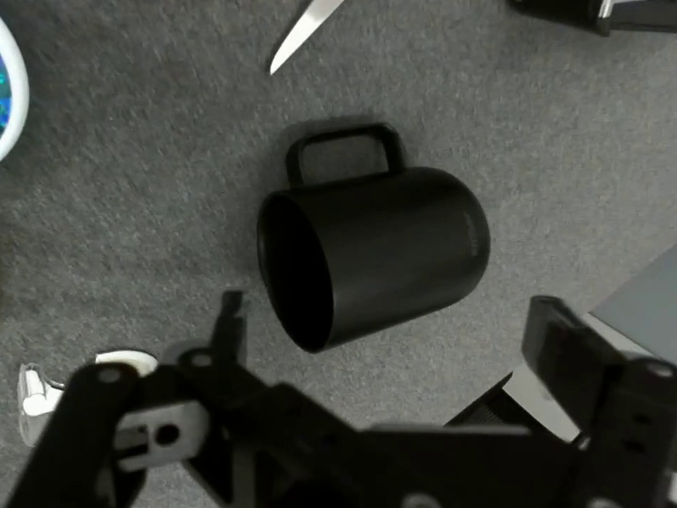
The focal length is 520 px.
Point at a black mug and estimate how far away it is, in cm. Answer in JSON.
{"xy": [398, 244], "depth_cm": 23.8}
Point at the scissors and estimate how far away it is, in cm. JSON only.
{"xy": [305, 37], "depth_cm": 24.8}
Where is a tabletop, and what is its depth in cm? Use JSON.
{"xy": [142, 176], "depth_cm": 24.8}
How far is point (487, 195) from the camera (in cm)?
37.0
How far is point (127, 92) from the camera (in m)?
0.226
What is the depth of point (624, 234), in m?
0.488
